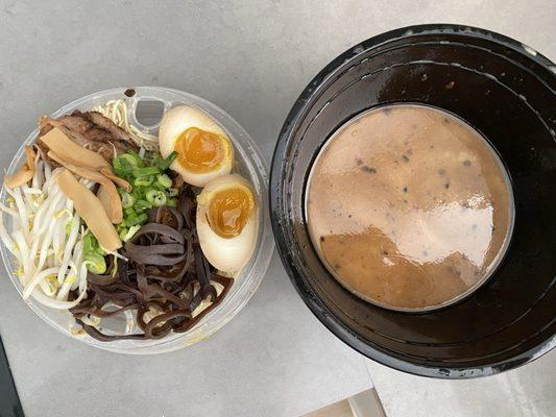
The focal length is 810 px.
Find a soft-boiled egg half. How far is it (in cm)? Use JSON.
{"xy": [227, 222], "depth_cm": 44.5}
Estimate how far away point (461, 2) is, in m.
0.51
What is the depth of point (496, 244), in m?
0.46
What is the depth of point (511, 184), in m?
0.47
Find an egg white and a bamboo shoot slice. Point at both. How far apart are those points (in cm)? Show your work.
Egg white: pixel (218, 244), depth ≈ 44.3 cm
Bamboo shoot slice: pixel (90, 211), depth ≈ 44.8 cm
Difference across the image ≈ 7.4 cm
Depth difference = 44.8 − 44.3 = 0.5 cm
Straight-line distance = √(difference across the image² + depth difference²) = √(7.4² + 0.5²) = 7.4 cm
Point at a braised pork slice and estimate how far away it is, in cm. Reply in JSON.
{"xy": [89, 132], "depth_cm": 46.6}
